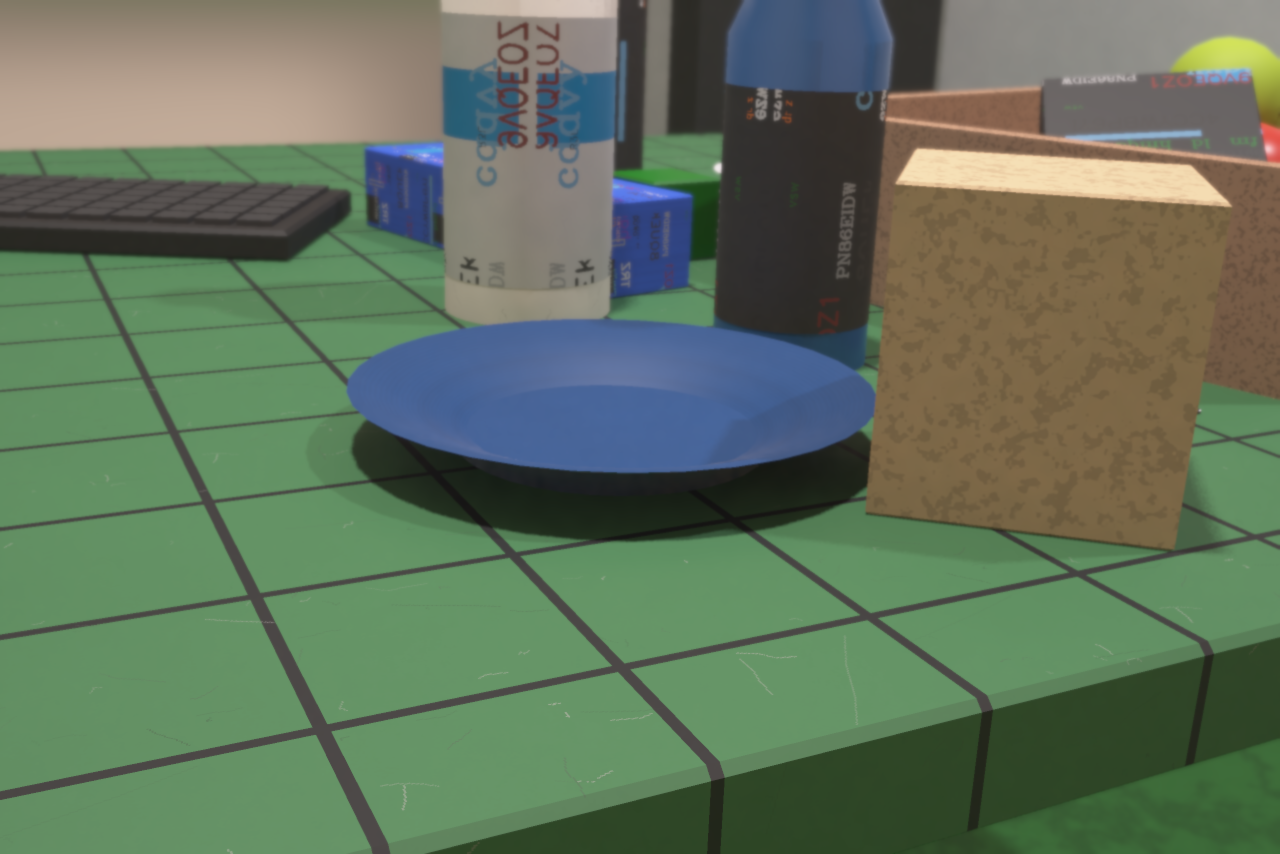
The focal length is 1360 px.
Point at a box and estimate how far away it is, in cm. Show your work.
Pixel: (1044, 344)
Endpoints: (883, 321), (1205, 361)
Size in the image = sqrt((1205 - 883)**2 + (361 - 321)**2) = 324 px
True size ~ 7.3 cm
Depth = focal length * true size / size in the image = 1360 * 7.3 / 324 = 30.6 cm
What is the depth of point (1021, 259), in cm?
31.4
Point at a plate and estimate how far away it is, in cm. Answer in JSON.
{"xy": [611, 402], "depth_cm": 41.2}
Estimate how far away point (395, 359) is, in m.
0.41
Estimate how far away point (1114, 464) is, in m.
0.32
